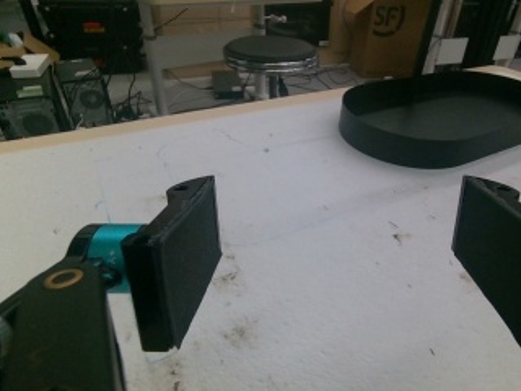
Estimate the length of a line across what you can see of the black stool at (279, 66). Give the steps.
Real size: about 27.9 cm
Edges: (228, 66), (316, 66)
Size in the image = 316 - 228 = 88 px
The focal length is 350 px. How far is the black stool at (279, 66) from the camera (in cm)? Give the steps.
Distance = focal length * real size / size in the image = 350 * 27.9 / 88 = 111.0 cm
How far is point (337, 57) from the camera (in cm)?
288.2
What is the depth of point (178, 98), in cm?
210.5
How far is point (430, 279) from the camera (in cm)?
22.0
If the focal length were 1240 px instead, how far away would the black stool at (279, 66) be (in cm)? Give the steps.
Distance = focal length * real size / size in the image = 1240 * 27.9 / 88 = 393.1 cm
